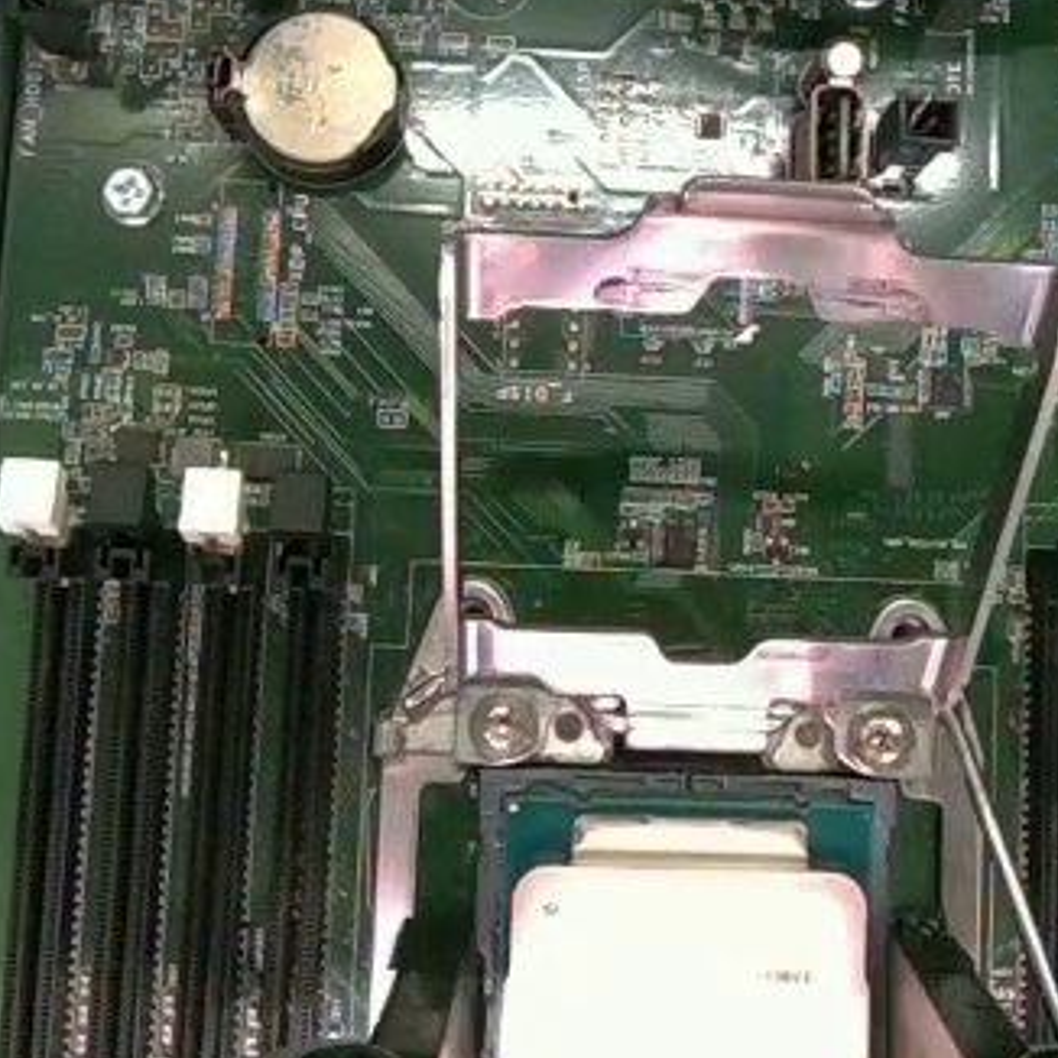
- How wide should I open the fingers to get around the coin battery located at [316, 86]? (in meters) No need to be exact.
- 0.02 m
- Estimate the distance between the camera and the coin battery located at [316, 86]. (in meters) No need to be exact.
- 0.16 m
